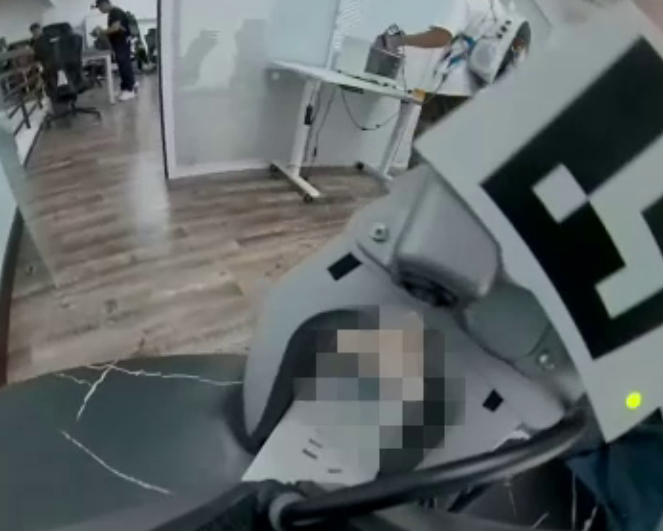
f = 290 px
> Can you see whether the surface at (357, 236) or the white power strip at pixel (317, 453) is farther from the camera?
white power strip at pixel (317, 453)
